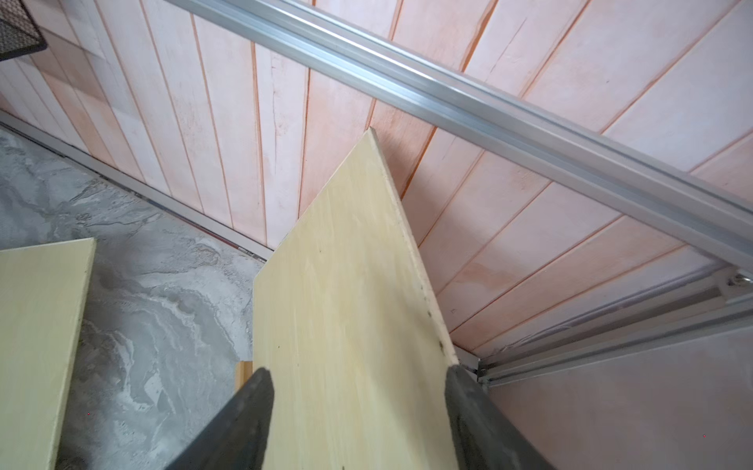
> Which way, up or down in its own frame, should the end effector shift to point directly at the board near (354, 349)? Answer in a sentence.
It's down.
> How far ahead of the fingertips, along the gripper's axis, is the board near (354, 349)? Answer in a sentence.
The board near (354, 349) is 78 mm ahead.
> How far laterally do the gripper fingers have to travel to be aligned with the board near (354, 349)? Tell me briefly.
Close to 8 mm to the left.
